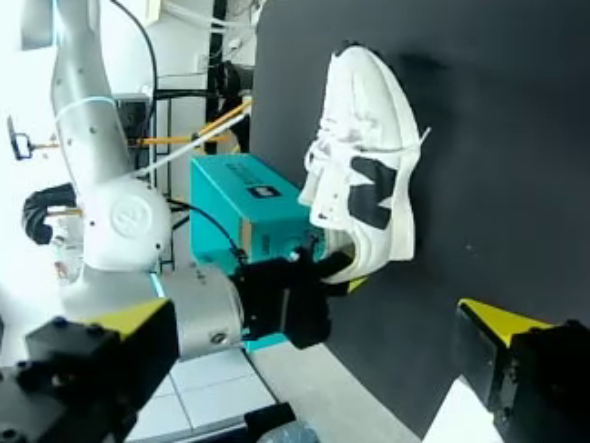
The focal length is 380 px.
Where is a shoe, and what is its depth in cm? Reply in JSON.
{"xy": [365, 152], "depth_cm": 40.6}
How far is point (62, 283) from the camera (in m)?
3.053
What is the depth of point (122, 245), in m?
0.340
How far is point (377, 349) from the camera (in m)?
0.598
